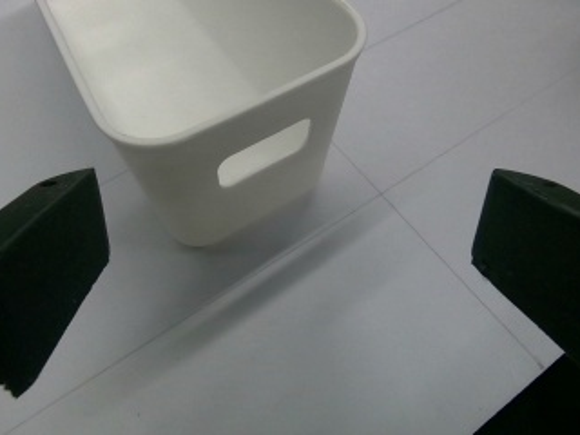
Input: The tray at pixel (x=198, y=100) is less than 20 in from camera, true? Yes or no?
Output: yes
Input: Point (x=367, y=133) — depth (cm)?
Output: about 23.5 cm
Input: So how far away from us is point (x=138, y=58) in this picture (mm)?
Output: about 256 mm
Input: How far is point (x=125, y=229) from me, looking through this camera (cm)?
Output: about 19.9 cm
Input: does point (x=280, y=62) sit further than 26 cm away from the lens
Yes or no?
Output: no
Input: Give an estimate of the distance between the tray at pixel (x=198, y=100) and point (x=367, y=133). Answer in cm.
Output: about 10.5 cm
